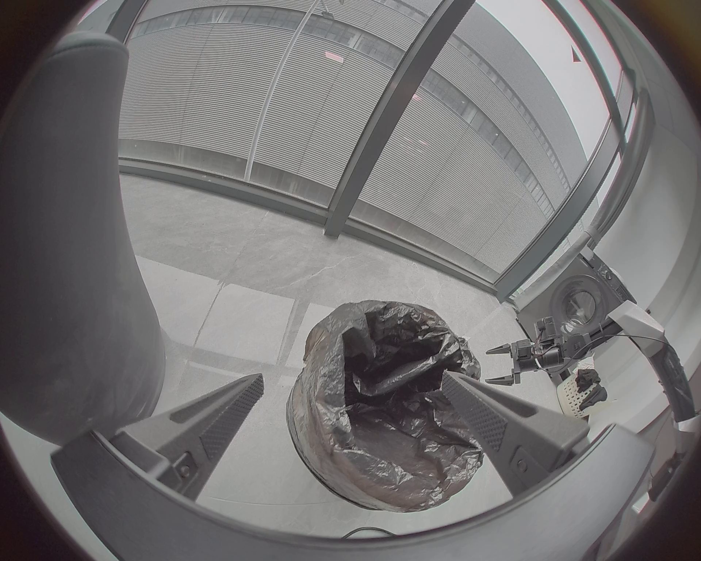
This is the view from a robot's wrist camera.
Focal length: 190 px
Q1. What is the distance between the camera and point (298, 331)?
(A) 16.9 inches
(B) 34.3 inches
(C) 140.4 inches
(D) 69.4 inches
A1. (A)

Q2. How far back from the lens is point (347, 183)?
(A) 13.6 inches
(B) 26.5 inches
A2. (B)

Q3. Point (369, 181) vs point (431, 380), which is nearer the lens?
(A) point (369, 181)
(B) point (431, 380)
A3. (B)

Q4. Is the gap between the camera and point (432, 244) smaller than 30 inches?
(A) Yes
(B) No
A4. (B)

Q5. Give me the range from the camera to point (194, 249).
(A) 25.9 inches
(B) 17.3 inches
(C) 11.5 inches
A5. (B)

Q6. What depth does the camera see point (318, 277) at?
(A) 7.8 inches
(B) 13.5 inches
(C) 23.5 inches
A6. (C)

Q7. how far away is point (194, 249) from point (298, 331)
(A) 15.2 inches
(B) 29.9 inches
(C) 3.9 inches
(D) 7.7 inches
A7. (A)

